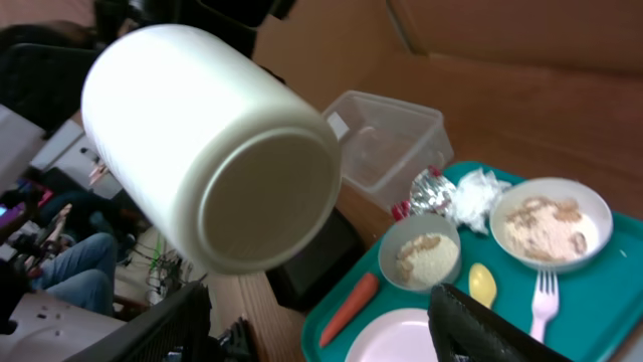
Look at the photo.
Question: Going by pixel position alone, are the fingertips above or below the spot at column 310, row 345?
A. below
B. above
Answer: B

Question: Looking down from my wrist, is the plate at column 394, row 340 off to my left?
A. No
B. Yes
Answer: A

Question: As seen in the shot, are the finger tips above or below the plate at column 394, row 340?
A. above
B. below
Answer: A

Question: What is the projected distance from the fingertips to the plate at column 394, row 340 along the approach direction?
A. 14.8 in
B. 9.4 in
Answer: B

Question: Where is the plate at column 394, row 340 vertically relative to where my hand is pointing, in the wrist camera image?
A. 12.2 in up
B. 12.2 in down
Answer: B

